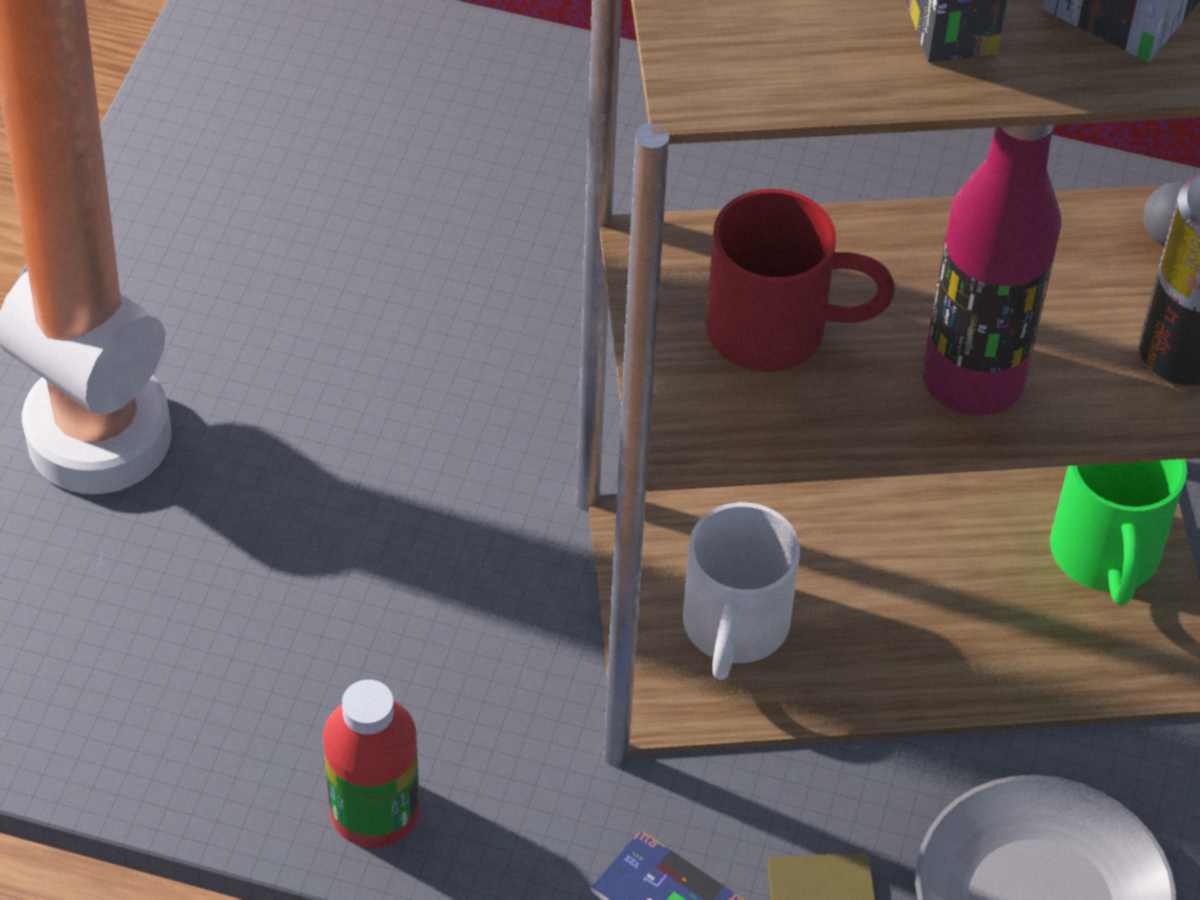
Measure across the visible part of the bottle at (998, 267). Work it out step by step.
Real size ≈ 5.9 cm
Opposite edges: (942, 256), (1049, 277)
Apparent size = √((1049 - 942)² + (277 - 256)²) = 109 px
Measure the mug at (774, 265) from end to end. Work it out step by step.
Real size ≈ 9.8 cm
Opposite edges: (732, 199), (821, 340)
Apparent size = √((821 - 732)² + (340 - 199)²) = 167 px
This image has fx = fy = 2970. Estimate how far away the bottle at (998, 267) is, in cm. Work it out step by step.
Distance from the camera = focal length · real size / apparent size = 2970 · 5.9 / 109 = 160.8 cm
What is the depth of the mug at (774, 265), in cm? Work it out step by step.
Distance from the camera = focal length · real size / apparent size = 2970 · 9.8 / 167 = 174.3 cm
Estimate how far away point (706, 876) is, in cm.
184.2
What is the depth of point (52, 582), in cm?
196.3
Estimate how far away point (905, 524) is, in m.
2.000
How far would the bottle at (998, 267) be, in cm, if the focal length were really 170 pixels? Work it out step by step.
Distance from the camera = focal length · real size / apparent size = 170 · 5.9 / 109 = 9.2 cm
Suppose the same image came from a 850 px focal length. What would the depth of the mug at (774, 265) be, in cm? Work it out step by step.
Distance from the camera = focal length · real size / apparent size = 850 · 9.8 / 167 = 49.9 cm
